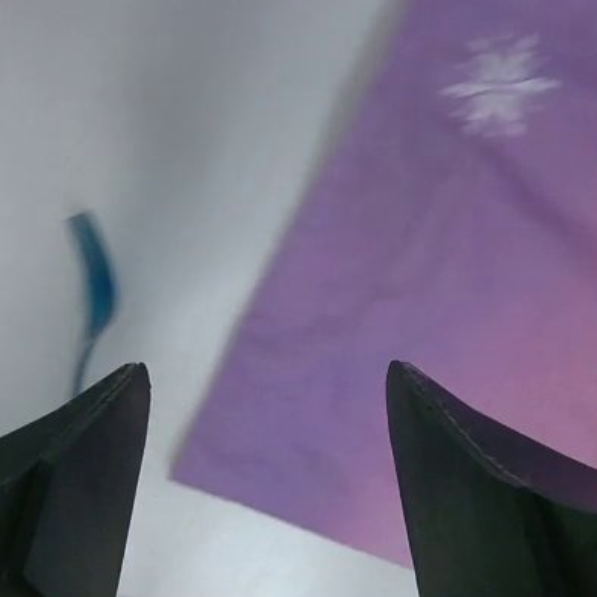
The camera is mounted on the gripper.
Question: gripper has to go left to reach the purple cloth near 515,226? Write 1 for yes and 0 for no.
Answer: 0

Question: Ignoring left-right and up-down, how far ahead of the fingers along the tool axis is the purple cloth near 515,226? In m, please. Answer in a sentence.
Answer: Along the gripper's pointing direction, the purple cloth near 515,226 lies ahead of the fingertips by 0.124 m.

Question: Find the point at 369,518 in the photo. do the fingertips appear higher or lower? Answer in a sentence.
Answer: In the photo, the fingertips appear higher than the point at 369,518.

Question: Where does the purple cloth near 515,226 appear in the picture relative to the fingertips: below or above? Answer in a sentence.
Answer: In the picture, the purple cloth near 515,226 is above the fingertips.

